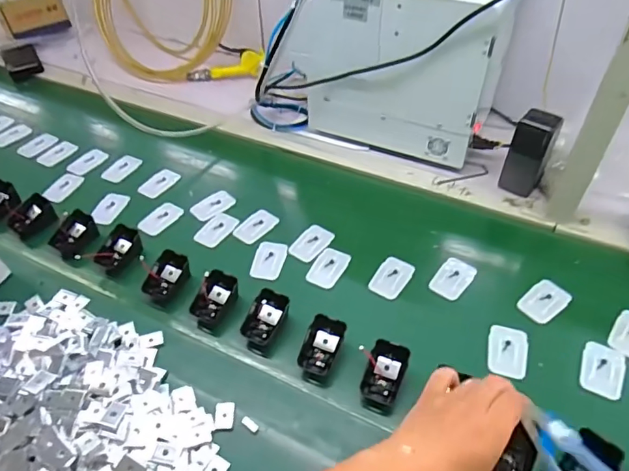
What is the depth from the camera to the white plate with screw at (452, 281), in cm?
66.9
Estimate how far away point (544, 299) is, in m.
0.632
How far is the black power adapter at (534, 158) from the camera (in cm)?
74.6
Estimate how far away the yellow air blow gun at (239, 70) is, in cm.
104.5
